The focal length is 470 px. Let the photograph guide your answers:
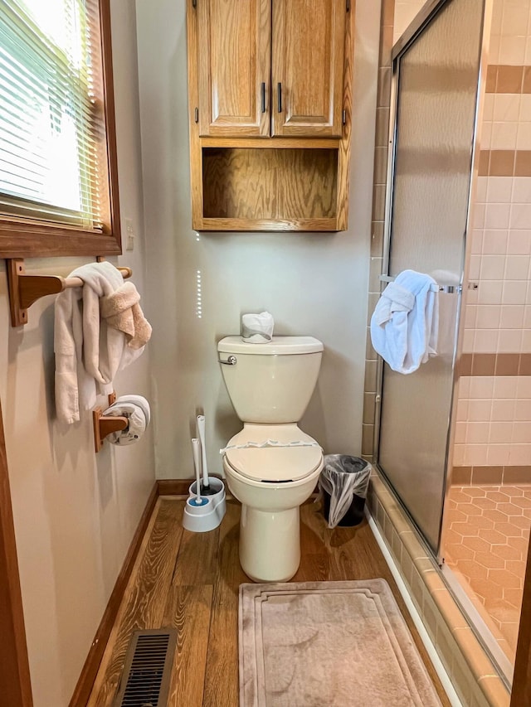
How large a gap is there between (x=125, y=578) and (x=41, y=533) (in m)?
0.76

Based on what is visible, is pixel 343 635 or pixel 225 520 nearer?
pixel 343 635

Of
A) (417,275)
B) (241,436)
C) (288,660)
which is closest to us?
(288,660)

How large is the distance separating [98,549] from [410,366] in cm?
115

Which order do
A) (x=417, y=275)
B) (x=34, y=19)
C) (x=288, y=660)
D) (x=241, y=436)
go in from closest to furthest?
(x=34, y=19), (x=288, y=660), (x=417, y=275), (x=241, y=436)

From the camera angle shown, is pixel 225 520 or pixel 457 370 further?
pixel 225 520

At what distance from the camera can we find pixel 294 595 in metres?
1.65

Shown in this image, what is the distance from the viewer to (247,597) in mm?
1641

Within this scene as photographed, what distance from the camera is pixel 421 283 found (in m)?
1.60

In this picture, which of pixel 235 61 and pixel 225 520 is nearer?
pixel 235 61

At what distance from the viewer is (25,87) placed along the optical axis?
1.03 meters

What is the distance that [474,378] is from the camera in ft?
7.44

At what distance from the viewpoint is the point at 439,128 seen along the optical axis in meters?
1.58

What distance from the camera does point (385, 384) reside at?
7.13ft

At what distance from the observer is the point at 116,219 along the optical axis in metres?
1.62

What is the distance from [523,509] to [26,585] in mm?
2045

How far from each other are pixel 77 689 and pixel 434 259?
1.62 meters

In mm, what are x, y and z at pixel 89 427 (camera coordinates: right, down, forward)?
(-496, 208, 1335)

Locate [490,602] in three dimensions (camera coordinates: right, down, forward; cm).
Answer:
(73, 81, 154)

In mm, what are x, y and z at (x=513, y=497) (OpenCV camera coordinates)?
(1169, 682, 2242)

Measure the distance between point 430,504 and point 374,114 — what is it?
1.61 m

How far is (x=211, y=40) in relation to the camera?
1.76m

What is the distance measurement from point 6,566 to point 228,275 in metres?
1.53
